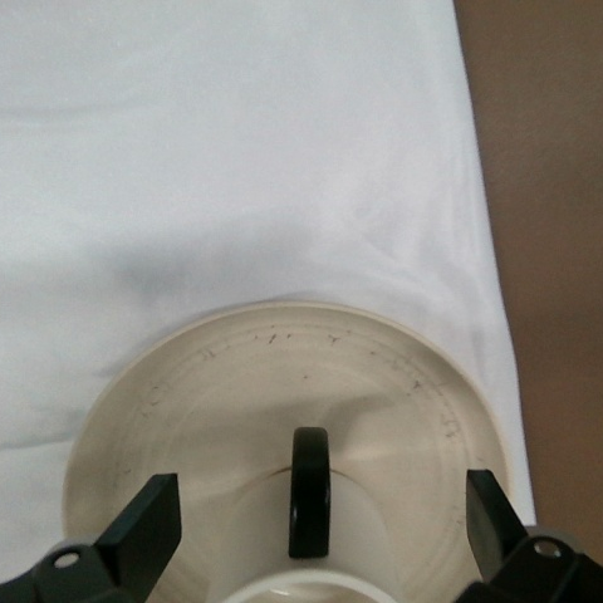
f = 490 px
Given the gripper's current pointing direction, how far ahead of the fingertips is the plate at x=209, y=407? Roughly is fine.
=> 4 in
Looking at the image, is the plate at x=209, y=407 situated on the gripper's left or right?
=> left
